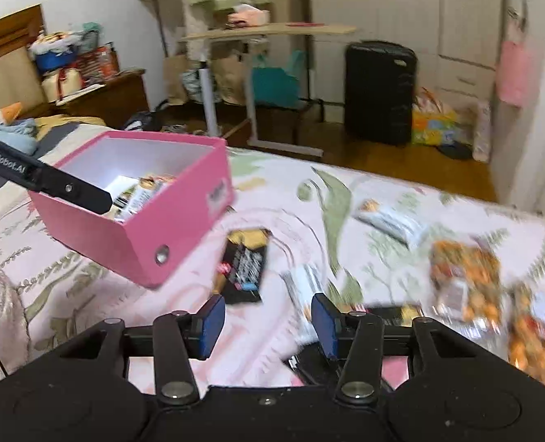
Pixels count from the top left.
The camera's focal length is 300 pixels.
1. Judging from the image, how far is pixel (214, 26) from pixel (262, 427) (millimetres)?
1674 millimeters
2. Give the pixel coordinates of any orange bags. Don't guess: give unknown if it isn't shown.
(468, 281)
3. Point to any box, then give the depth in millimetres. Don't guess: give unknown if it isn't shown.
(173, 244), 364 millimeters
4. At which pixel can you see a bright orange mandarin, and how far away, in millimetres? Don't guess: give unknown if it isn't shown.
unknown
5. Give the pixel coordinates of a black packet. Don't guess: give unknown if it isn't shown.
(245, 266)
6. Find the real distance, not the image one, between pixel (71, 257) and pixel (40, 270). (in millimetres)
67 millimeters
